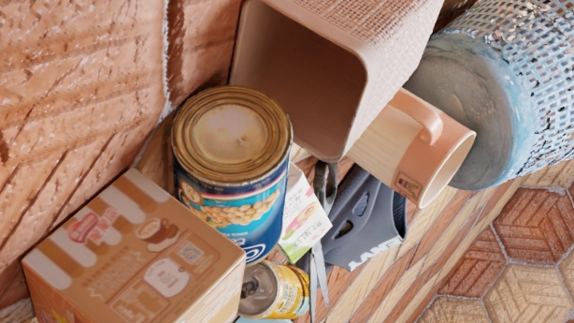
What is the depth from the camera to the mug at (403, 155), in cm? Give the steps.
Edge pixels: (372, 121), (453, 176)
True span parallel to the image plane ~ 8.8 cm
Span in pixels = sqrt((453 - 372)**2 + (176 - 121)**2) = 98 px
Focal length ~ 860 px
Distance from the camera = focal length * true span / span in pixels = 860 * 8.8 / 98 = 77.2 cm
